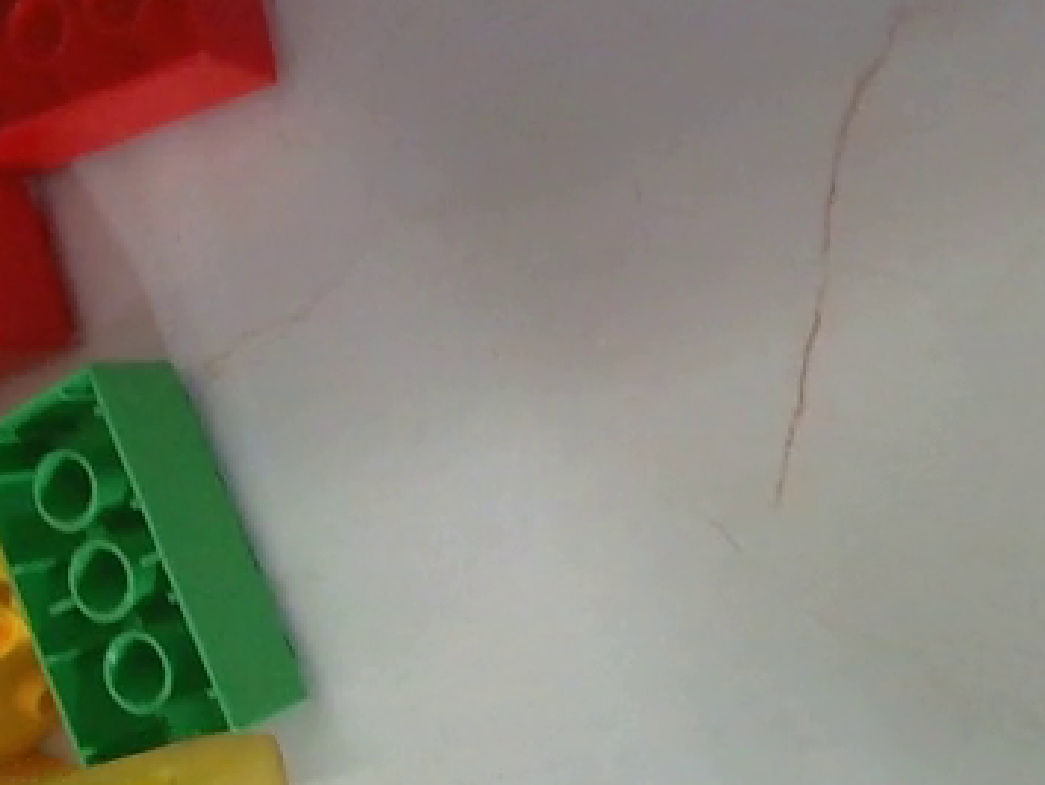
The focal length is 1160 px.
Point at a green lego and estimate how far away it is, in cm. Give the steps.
Pixel: (131, 591)
Opposite edges: (20, 602), (243, 517)
Apparent span = √((243 - 20)² + (602 - 517)²) = 239 px
Physical span ≈ 3.8 cm
Depth = focal length × physical span / apparent span = 1160 × 3.8 / 239 = 18.4 cm
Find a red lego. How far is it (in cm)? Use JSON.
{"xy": [72, 10], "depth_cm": 18.6}
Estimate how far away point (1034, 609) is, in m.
0.163
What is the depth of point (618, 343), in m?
0.181
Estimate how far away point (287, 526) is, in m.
0.199
